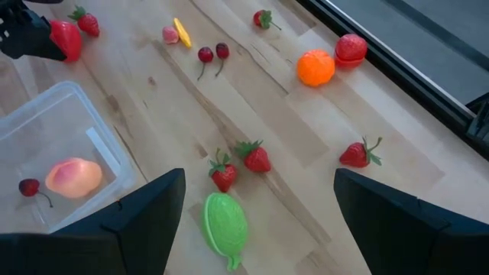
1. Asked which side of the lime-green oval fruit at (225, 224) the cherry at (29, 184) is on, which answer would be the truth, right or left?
Left.
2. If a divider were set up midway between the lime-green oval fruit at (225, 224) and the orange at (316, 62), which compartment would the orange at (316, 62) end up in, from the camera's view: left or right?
Right.
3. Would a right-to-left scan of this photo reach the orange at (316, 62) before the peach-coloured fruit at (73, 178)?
Yes.
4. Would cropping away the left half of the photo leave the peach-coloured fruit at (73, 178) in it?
No.
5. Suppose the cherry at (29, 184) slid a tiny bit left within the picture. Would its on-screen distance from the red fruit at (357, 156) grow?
Yes.
